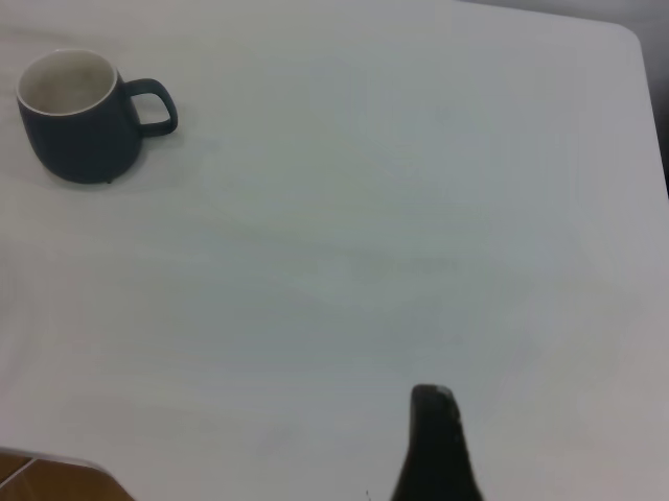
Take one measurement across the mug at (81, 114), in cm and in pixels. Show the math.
True size ≈ 10.0 cm
Edges: (35, 154), (122, 79)
Size in the image = √((122 - 35)² + (154 - 79)²) = 115 px
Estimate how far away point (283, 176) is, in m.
0.578
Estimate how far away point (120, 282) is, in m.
0.516
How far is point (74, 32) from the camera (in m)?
0.662
